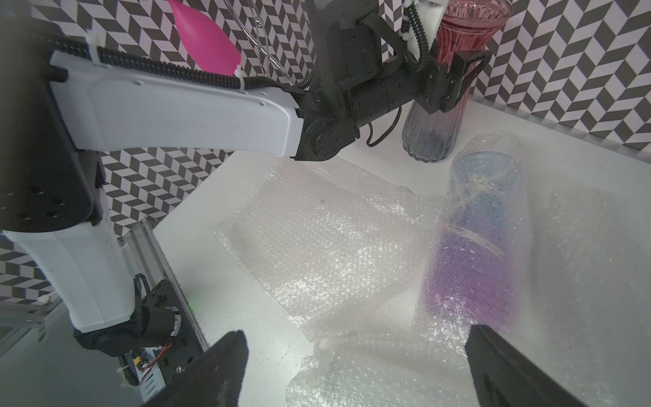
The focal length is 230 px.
Since the vase at column 473, row 19 won't move, the bubble wrap at column 329, row 236 must go to the right in the image to meet it.
Along the image's vertical axis, the vase at column 473, row 19 is displaced from the bubble wrap at column 329, row 236 in this direction: up.
